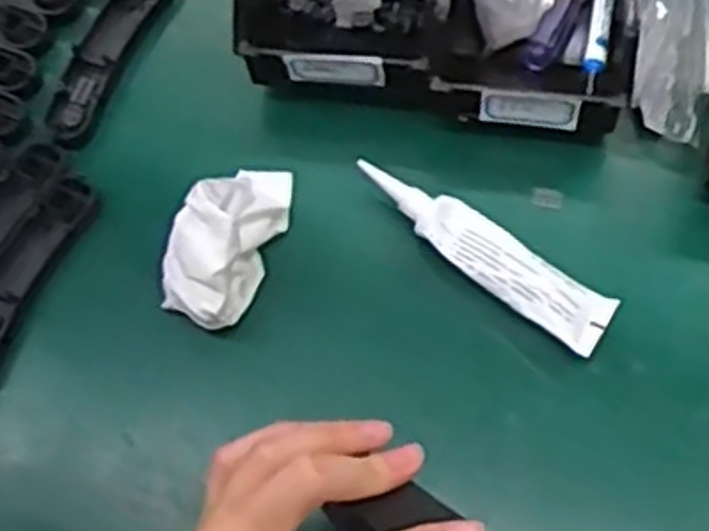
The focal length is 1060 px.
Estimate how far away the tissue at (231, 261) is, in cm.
53.5
